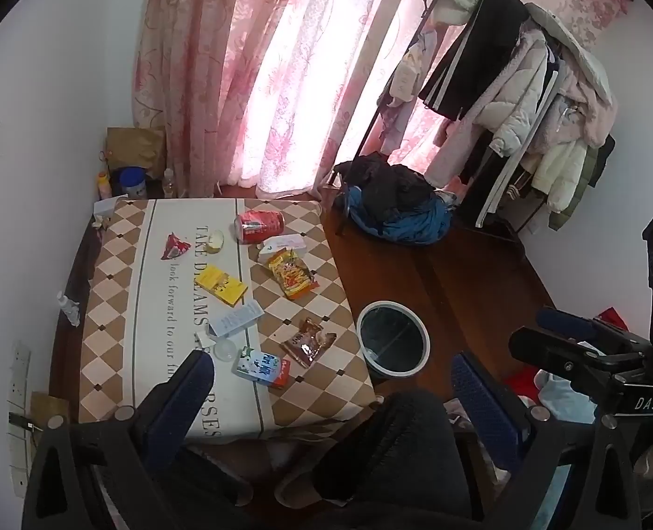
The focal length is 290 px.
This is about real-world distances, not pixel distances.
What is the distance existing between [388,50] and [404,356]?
1.277m

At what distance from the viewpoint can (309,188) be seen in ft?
4.944

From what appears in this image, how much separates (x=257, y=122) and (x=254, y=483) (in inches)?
54.49

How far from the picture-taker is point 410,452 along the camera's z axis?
0.388m

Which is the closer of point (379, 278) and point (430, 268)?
point (379, 278)

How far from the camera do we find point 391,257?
143.5cm

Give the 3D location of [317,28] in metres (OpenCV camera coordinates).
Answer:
(-0.039, -0.881, 0.799)

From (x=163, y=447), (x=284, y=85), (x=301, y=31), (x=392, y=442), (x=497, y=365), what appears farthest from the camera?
(x=497, y=365)

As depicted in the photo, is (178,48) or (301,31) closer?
(178,48)

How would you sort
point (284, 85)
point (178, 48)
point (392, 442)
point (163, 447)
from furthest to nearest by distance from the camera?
1. point (284, 85)
2. point (178, 48)
3. point (392, 442)
4. point (163, 447)

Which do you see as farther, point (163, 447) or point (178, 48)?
point (178, 48)

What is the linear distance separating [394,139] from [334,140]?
0.958 ft

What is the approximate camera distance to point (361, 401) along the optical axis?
19.66 inches

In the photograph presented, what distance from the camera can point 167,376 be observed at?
1.379ft

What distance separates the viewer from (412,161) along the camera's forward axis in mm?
1634

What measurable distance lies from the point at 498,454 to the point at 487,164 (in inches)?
57.48

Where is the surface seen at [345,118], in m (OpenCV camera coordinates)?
(0.082, -0.658, 1.174)

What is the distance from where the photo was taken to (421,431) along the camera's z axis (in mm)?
419

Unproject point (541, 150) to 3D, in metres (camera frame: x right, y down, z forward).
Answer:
(1.088, -0.589, 1.075)

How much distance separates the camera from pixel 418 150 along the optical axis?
5.203 ft

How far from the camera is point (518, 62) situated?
0.747m

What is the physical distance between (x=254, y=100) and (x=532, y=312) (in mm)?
2025

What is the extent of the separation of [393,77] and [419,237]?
781 mm
